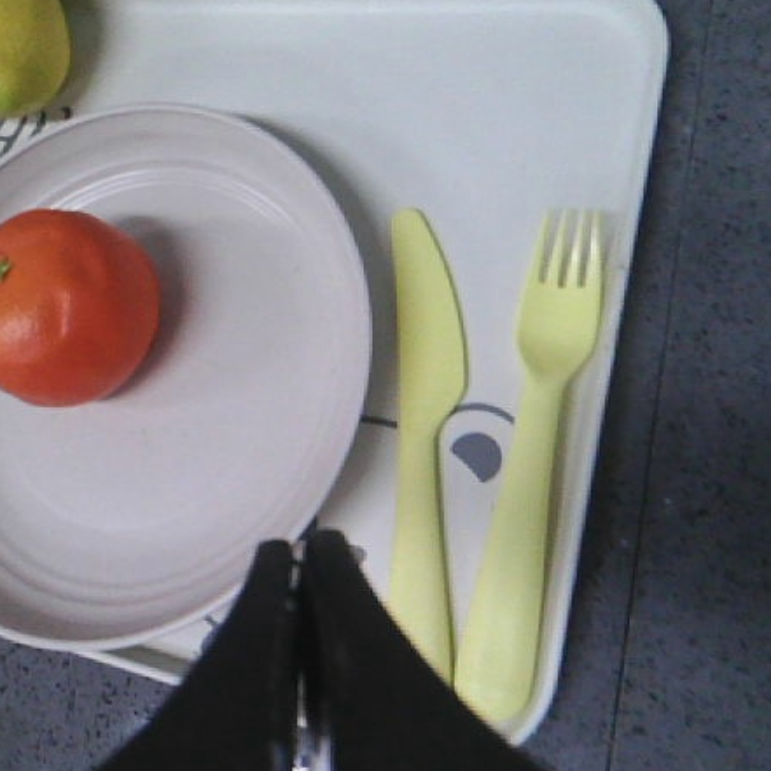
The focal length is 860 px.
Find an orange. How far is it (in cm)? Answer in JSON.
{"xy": [55, 291], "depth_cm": 27.2}
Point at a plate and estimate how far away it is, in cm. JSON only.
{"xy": [98, 525], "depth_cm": 31.3}
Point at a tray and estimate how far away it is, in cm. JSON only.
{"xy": [483, 98], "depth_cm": 30.5}
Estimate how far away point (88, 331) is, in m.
0.276
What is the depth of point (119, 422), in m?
0.320
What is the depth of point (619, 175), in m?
0.281
